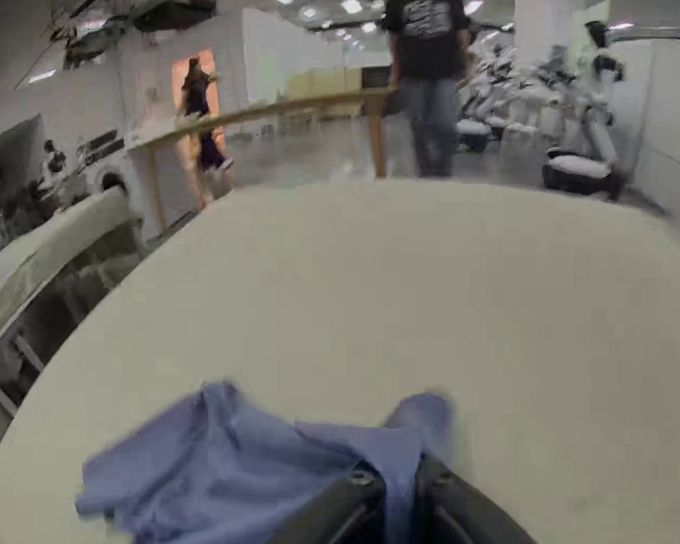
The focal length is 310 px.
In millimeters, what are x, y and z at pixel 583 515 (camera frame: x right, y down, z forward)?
(198, 201, 143)

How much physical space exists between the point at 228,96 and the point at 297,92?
5.307 feet

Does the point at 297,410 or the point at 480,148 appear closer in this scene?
the point at 297,410

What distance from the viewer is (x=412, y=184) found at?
0.89 meters

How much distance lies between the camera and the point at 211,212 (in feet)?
3.13

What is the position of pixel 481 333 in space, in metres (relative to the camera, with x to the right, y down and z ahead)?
(0.176, 0.075, 0.353)

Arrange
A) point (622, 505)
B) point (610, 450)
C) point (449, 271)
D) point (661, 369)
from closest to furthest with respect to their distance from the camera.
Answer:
1. point (622, 505)
2. point (610, 450)
3. point (661, 369)
4. point (449, 271)

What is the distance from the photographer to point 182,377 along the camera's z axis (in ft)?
1.22

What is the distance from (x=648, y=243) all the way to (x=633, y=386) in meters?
0.56

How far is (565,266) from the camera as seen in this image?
1.500ft

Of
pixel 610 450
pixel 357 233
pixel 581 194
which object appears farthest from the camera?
pixel 581 194

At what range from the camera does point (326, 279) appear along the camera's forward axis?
0.51 meters

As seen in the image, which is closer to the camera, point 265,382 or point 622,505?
point 622,505

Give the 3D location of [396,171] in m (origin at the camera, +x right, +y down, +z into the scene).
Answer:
(0.508, -0.973, 2.862)

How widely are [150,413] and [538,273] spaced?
2.029ft

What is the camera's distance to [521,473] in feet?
0.64

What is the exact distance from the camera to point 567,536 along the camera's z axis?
13.4cm

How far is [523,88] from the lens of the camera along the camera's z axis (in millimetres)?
2957

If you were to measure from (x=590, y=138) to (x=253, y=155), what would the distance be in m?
4.74

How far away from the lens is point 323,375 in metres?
0.34

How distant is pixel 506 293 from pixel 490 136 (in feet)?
11.60

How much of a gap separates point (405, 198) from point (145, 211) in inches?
83.43

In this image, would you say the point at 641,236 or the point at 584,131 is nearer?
the point at 641,236
